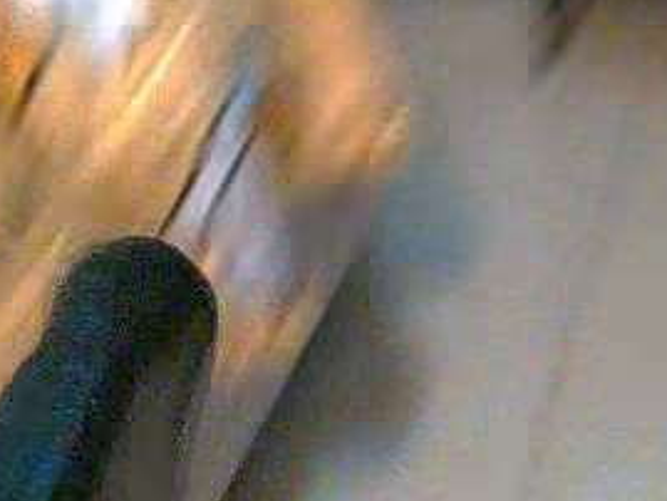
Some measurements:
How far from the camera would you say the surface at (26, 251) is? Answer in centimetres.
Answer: 49.8
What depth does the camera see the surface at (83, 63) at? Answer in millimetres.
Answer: 538
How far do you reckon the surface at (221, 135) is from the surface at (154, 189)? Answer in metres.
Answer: 0.066
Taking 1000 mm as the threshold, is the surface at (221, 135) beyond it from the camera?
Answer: no
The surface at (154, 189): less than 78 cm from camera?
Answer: yes
